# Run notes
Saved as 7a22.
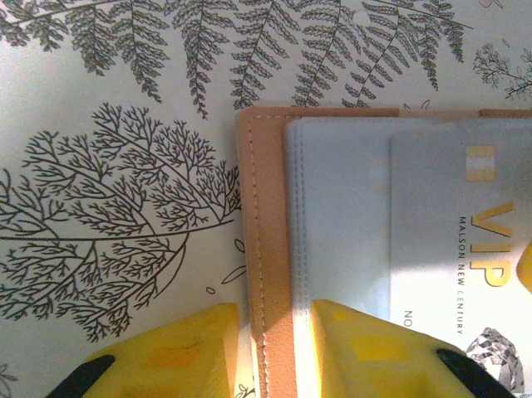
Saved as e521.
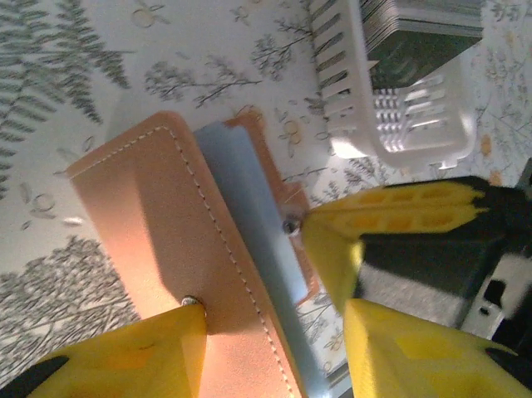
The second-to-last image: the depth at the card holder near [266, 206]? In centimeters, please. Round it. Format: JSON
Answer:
{"value_cm": 9}
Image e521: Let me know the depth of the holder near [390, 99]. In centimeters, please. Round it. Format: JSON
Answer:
{"value_cm": 22}
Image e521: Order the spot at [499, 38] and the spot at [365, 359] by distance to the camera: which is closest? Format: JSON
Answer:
{"value": "spot at [365, 359]"}
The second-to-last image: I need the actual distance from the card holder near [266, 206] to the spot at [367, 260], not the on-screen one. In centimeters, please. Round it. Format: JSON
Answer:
{"value_cm": 4}
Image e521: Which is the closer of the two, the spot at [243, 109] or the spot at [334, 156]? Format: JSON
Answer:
{"value": "spot at [243, 109]"}
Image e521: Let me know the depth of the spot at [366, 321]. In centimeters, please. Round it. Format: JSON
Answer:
{"value_cm": 8}
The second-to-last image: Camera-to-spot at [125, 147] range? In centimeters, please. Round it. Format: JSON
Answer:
{"value_cm": 8}
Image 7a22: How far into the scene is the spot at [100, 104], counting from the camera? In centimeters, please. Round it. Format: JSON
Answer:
{"value_cm": 8}
